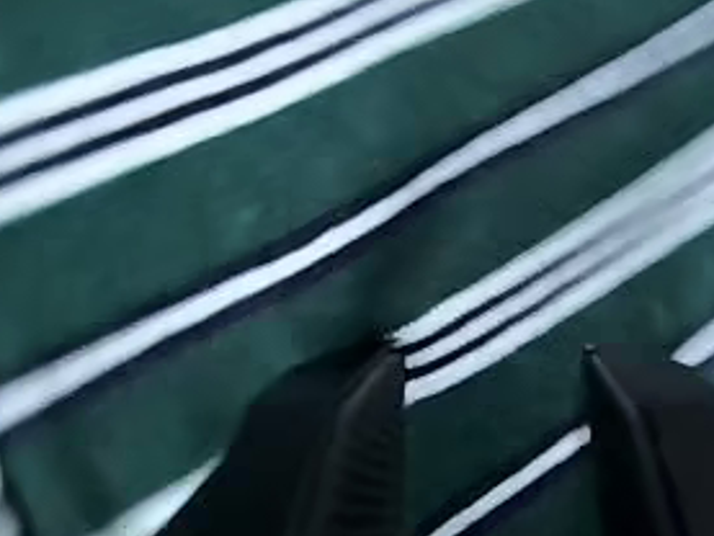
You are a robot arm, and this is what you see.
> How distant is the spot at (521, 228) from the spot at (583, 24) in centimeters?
Close to 3.6 centimetres.
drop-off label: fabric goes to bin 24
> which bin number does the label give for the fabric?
bin 24
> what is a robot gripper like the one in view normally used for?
grasping and holding objects
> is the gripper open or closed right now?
It's open, with a clear gap between the two fingers.
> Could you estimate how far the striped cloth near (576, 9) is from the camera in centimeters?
Its depth is about 12.0 centimetres.
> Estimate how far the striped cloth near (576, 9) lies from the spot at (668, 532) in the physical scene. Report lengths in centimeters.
Close to 8.8 centimetres.
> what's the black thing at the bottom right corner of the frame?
It's one of the gripper's fingers.
